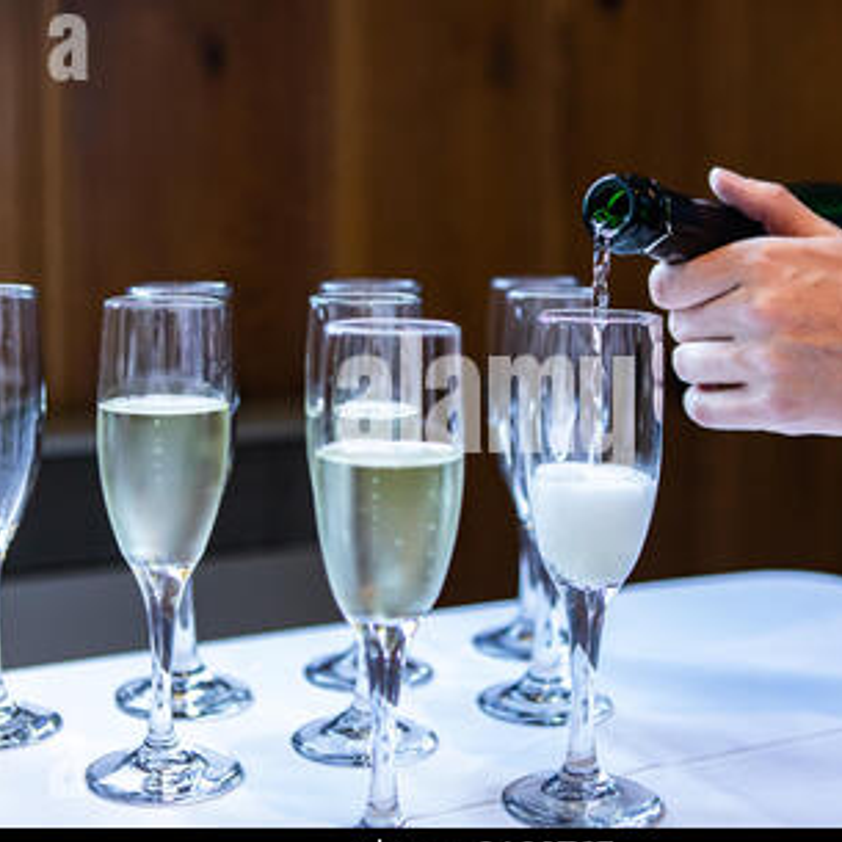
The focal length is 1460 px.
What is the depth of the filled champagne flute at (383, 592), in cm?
78.4
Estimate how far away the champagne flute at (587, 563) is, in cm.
87.5
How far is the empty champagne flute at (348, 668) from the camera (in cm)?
102.1
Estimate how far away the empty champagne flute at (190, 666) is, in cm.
111.6
